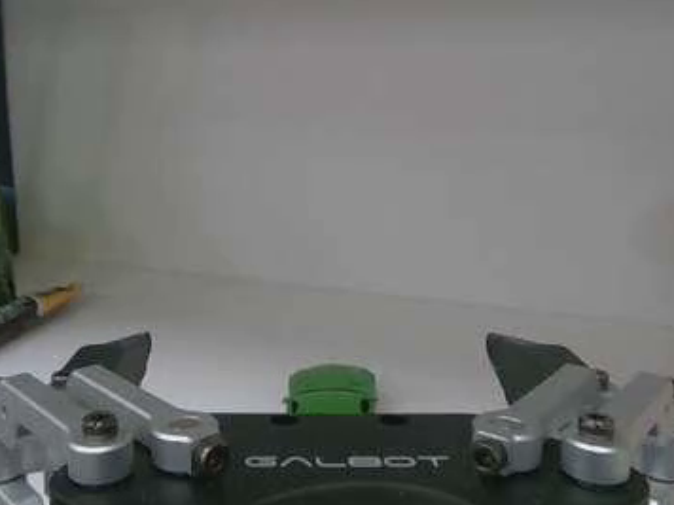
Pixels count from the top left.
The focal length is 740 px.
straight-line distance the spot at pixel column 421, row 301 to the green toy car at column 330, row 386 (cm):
14.5
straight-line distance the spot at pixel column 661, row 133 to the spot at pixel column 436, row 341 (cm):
14.9
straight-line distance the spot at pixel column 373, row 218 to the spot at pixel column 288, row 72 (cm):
9.7
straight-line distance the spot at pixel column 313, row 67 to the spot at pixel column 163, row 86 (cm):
10.1
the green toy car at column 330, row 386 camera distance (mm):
298
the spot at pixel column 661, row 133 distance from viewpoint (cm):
36.0
